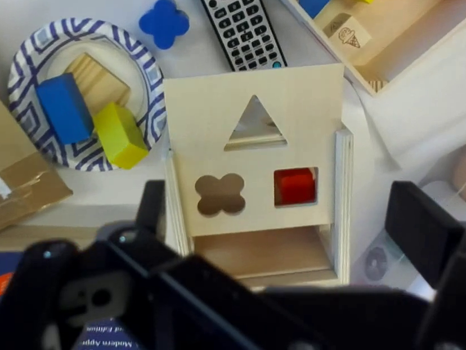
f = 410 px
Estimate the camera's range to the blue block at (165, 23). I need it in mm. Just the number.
353
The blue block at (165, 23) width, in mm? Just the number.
32
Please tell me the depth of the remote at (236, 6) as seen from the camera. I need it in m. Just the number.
0.366
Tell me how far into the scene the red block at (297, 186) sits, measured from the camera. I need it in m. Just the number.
0.322
